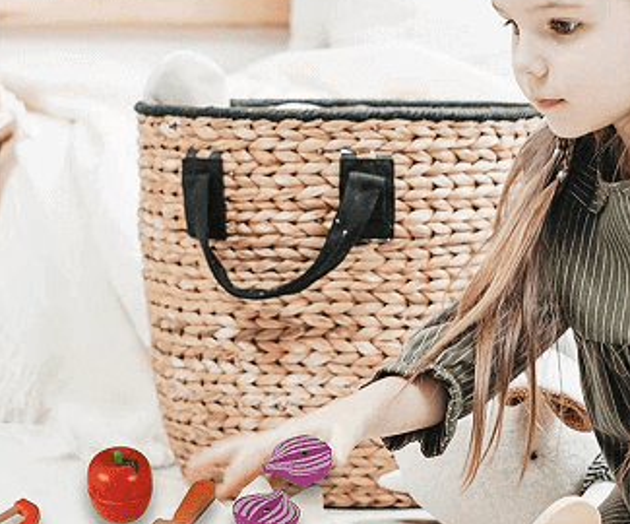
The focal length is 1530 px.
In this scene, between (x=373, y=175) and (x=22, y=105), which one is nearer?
(x=373, y=175)

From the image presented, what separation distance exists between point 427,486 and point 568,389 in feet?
0.64

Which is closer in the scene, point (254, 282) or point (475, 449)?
point (475, 449)

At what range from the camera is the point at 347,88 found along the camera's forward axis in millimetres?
1551

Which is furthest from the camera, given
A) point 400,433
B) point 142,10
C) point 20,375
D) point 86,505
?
point 142,10

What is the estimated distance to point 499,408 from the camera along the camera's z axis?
1.11m

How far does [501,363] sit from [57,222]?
607mm

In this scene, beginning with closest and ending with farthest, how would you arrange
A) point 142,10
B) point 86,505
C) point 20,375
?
point 86,505, point 20,375, point 142,10

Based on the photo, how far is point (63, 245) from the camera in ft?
5.01

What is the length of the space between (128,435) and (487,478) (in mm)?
425

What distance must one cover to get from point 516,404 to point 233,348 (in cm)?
28

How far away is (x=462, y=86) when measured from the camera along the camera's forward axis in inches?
59.4

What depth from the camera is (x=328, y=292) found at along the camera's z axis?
51.9 inches

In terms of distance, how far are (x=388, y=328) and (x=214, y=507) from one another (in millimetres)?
226

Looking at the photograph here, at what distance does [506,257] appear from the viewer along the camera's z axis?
1.07 meters

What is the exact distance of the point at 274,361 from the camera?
1.34 metres

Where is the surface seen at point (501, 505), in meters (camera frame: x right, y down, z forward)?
(0.14, 0.18, 1.17)

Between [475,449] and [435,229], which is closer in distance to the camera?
[475,449]

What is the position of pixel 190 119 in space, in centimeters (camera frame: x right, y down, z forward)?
(-11, -12, 131)

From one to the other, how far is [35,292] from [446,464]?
512mm

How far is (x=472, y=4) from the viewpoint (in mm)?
1839

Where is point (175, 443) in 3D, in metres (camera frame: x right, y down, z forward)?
(-0.13, 0.17, 1.41)

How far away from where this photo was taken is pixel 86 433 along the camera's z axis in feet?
4.77
